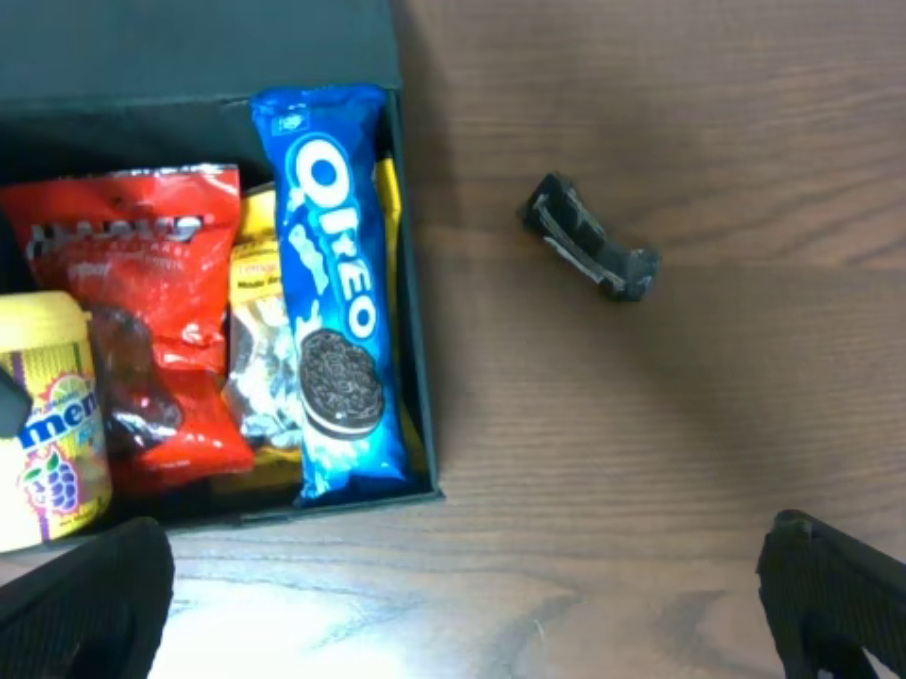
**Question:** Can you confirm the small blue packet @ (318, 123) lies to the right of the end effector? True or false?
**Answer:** False.

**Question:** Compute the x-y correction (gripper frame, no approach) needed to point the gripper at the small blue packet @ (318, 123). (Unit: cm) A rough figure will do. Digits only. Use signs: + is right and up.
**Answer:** -6, 5

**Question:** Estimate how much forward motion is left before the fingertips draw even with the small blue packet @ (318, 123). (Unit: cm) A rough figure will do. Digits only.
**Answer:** 20

